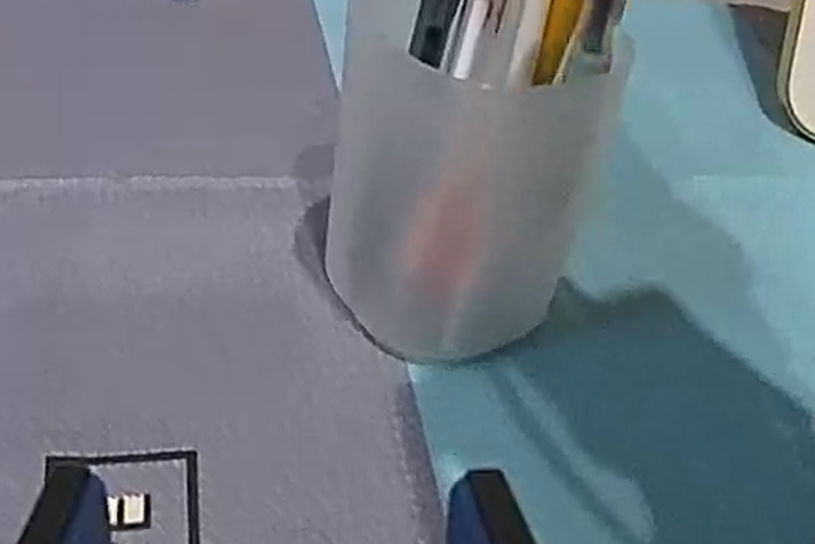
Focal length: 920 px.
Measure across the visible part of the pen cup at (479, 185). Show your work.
Actual span ~ 7.0 cm
Opposite edges: (336, 145), (580, 214)
Span in pixels = sqrt((580 - 336)**2 + (214 - 145)**2) = 254 px
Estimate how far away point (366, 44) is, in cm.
22.2
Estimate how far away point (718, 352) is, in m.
0.277
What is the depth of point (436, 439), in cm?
24.6
